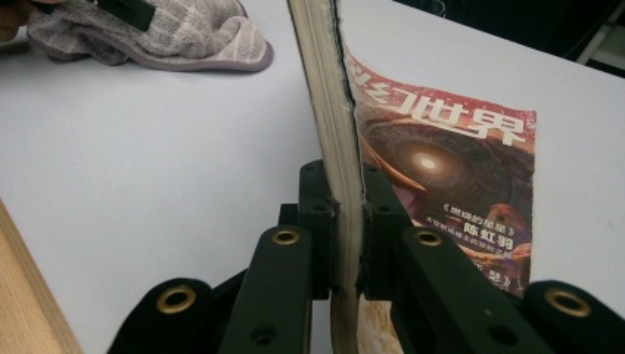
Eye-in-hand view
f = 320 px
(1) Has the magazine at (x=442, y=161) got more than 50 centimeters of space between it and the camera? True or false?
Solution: false
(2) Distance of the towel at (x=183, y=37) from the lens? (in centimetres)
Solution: 28.9 centimeters
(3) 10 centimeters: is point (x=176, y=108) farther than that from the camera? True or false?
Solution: true
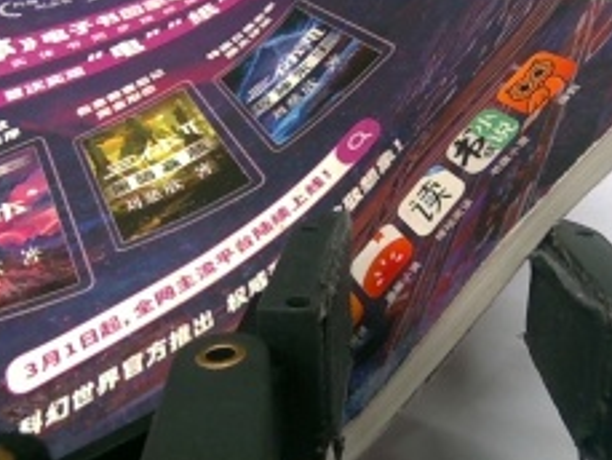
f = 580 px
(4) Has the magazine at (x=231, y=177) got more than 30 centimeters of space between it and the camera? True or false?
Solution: false
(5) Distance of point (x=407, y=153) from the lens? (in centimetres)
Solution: 14.1 centimeters
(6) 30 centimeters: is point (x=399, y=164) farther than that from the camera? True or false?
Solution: false
